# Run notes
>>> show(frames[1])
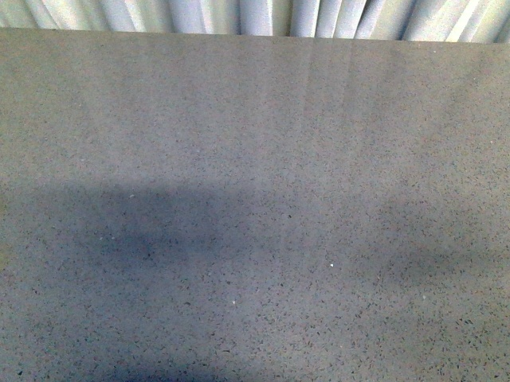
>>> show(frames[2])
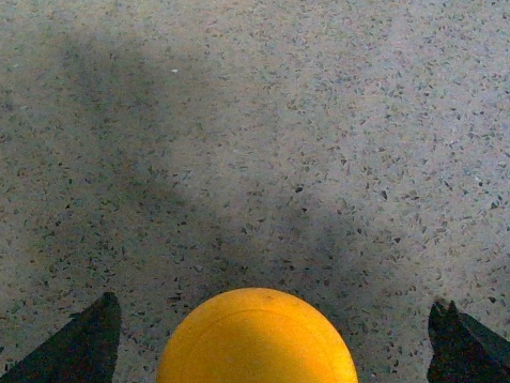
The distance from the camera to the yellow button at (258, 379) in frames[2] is 7.5 cm.
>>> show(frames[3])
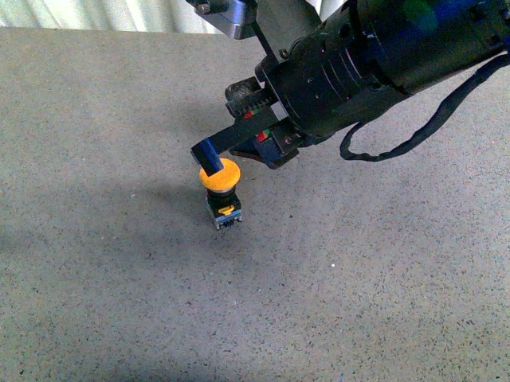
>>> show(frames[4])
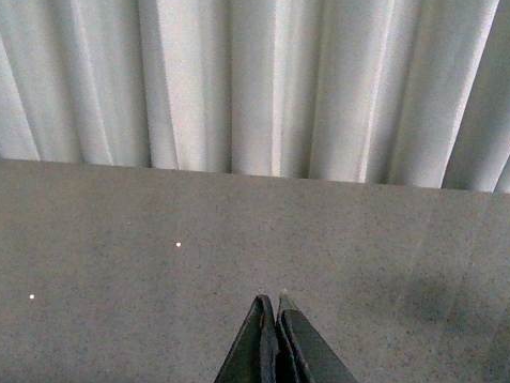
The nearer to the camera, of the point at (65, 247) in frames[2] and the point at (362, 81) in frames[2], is the point at (65, 247) in frames[2].
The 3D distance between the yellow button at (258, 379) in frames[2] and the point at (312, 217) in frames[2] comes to 10.0 cm.
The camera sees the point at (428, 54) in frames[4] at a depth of 60.1 cm.
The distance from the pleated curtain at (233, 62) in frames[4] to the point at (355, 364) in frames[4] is 43.5 cm.
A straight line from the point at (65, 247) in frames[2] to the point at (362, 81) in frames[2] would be 15.3 cm long.
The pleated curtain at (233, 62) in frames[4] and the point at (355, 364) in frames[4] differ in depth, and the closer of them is the point at (355, 364) in frames[4].
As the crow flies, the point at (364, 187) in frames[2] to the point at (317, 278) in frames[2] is 4.5 cm.
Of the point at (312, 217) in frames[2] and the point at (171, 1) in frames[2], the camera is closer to the point at (312, 217) in frames[2].
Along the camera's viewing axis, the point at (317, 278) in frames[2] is 15.8 cm out.
